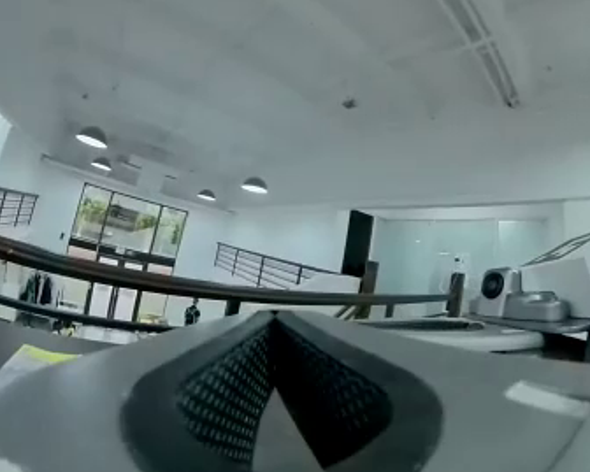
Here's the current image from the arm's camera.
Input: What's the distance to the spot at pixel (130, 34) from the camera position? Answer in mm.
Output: 2675
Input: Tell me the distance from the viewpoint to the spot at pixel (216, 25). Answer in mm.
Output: 2557
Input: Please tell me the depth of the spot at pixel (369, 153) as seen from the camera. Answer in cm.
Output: 463.7
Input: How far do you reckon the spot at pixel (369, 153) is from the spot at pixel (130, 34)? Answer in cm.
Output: 443.8
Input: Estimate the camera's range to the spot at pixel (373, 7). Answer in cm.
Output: 205.0
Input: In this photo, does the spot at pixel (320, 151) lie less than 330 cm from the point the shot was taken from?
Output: No.
